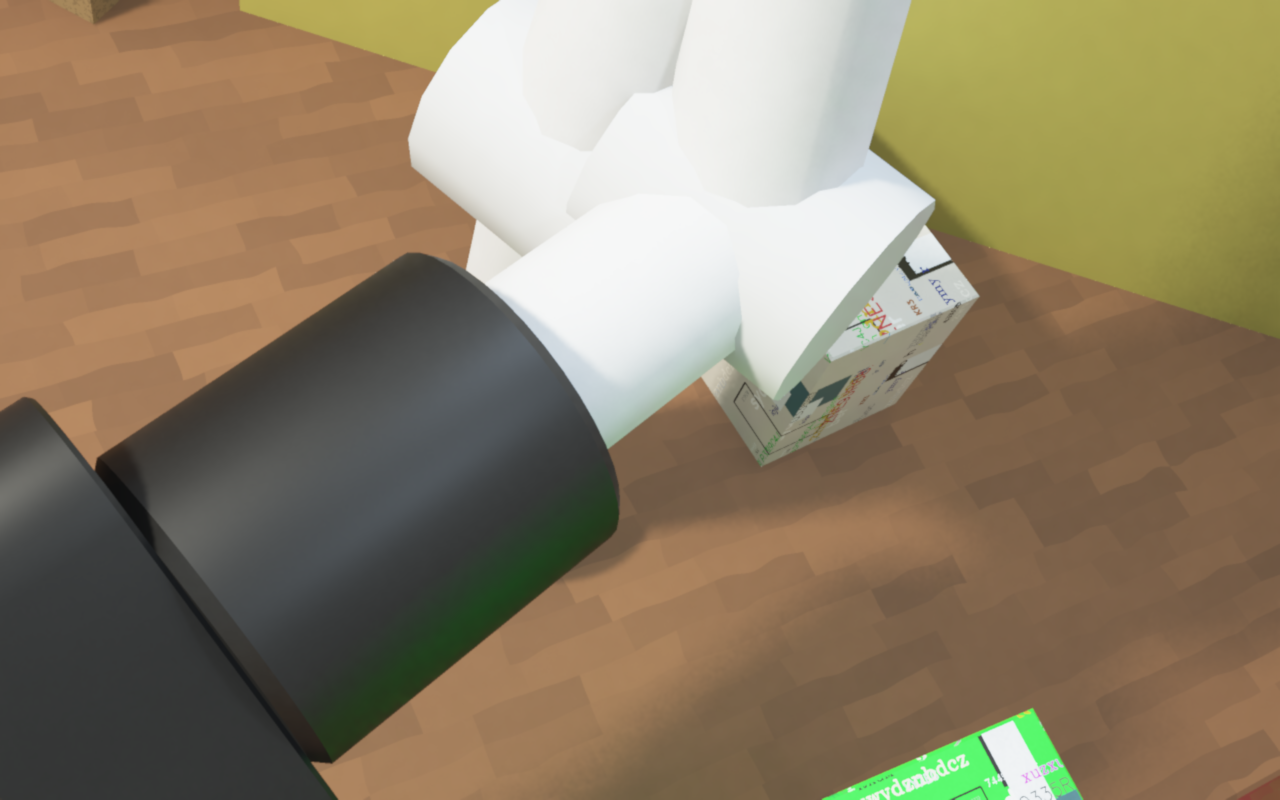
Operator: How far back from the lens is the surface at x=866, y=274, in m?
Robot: 0.289 meters.
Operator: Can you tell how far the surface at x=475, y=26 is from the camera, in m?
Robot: 0.314 meters.
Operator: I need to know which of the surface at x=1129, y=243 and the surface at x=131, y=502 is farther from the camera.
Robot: The surface at x=1129, y=243.
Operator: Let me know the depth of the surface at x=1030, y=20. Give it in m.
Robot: 0.503 meters.
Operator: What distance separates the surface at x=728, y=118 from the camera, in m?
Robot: 0.276 meters.
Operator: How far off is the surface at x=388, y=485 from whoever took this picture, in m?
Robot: 0.242 meters.
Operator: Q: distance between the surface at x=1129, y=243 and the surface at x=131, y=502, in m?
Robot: 0.469 meters.
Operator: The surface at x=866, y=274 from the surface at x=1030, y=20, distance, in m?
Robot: 0.260 meters.
